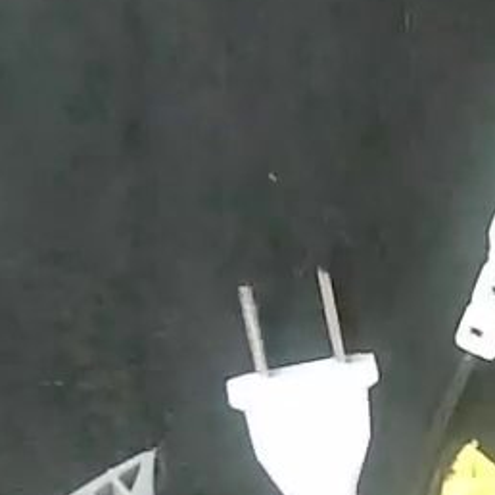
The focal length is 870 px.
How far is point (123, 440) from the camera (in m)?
0.138
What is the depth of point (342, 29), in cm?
13.0
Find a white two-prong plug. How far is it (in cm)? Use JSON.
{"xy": [309, 409], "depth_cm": 12.6}
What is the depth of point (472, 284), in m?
0.132
